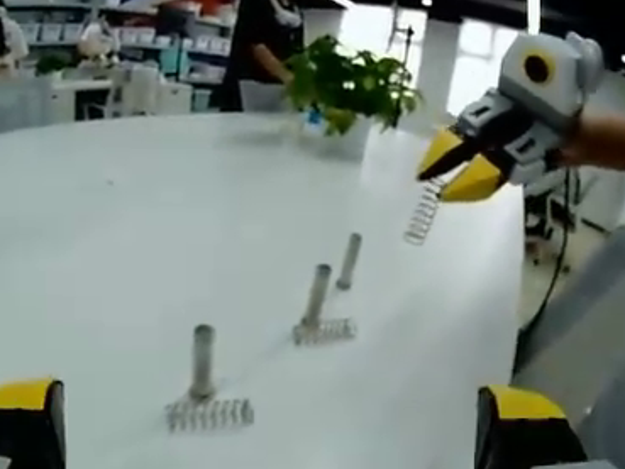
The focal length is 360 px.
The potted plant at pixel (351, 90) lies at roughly 88.6cm from the camera.
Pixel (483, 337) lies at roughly 32.3cm from the camera.
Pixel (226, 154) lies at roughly 77.8cm from the camera.
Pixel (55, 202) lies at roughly 40.9cm from the camera.
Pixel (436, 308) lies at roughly 35.7cm from the camera.
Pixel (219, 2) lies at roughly 466.9cm from the camera.
